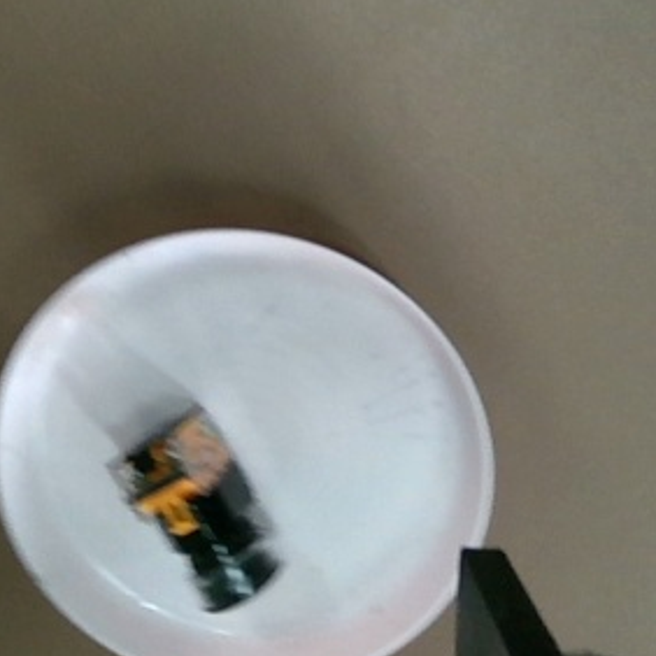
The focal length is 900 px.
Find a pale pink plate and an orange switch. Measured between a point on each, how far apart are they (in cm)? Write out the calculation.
Pale pink plate: at (373, 375), depth ≈ 33.7 cm
Orange switch: at (196, 505), depth ≈ 31.6 cm
Difference across the image ≈ 7.7 cm
Depth difference = 33.7 − 31.6 = 2.1 cm
Total distance = √(difference across the image² + depth difference²) = √(7.7² + 2.1²) = 8.0 cm
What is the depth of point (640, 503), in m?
0.341
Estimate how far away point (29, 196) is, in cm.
33.7
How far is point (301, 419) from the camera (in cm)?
34.4
